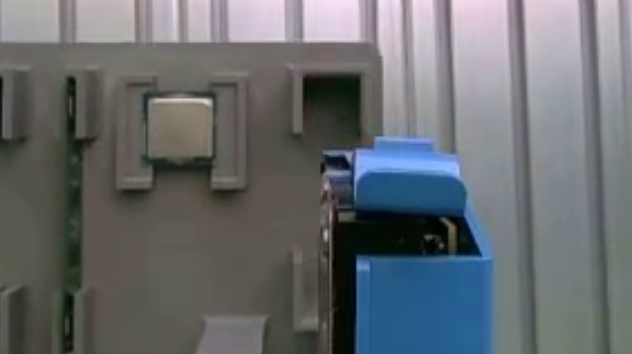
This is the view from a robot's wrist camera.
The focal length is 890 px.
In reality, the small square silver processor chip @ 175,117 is 3 cm wide.
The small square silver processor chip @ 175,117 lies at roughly 44 cm from the camera.
